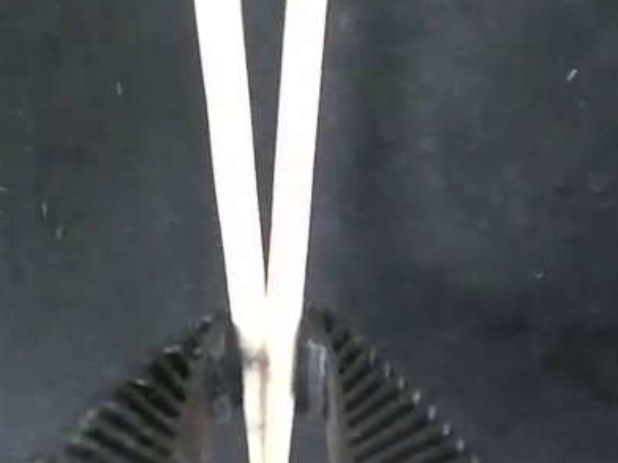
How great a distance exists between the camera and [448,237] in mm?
155

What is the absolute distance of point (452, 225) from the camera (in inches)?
6.04

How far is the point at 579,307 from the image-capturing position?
16.2 cm

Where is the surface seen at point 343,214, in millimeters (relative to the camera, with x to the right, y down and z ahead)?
(7, -4, 152)

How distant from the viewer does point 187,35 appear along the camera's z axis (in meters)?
0.137

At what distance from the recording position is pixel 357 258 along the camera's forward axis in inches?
6.14

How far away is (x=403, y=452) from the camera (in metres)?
0.096

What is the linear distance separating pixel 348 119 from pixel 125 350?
2.86 inches

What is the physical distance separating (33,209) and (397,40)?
0.082 m

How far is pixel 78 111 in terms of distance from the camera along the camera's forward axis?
0.142m

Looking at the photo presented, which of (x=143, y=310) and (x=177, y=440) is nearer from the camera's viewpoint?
(x=177, y=440)

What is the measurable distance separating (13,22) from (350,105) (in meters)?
0.066

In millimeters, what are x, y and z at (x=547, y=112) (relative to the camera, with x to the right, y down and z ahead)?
(48, -24, 145)

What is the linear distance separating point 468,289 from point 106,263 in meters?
0.079

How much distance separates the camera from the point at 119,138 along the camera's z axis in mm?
144

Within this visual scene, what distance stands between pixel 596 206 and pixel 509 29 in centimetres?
4.3

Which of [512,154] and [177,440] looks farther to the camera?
[512,154]

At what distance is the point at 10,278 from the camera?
6.12 inches

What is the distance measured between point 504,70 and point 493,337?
0.060 meters

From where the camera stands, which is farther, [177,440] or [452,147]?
[452,147]

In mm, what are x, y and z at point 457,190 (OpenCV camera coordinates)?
(31, -9, 151)
